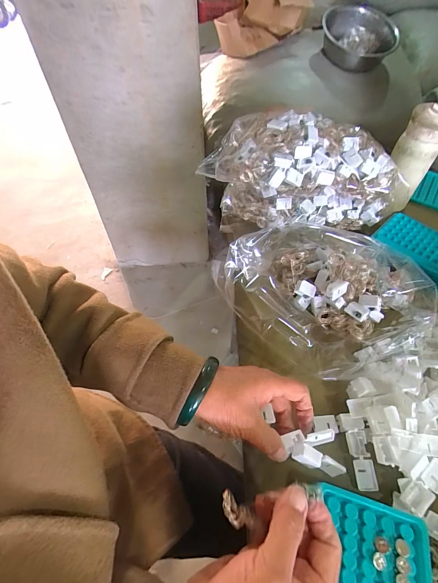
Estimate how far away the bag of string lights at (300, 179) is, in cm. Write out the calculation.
Endpoints: (197, 172), (396, 166)
Physical size ~ 32.4 cm
Apparent size = sqrt((396 - 197)**2 + (172 - 166)**2) = 199 px
Focal length ~ 290 px
Depth = focal length * physical size / apparent size = 290 * 32.4 / 199 = 47.2 cm
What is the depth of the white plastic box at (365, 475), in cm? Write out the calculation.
Endpoints: (361, 457), (368, 492)
Physical size ~ 3.7 cm
Apparent size = sqrt((368 - 361)**2 + (492 - 457)**2) = 36 px
Depth = focal length * physical size / apparent size = 290 * 3.7 / 36 = 29.8 cm
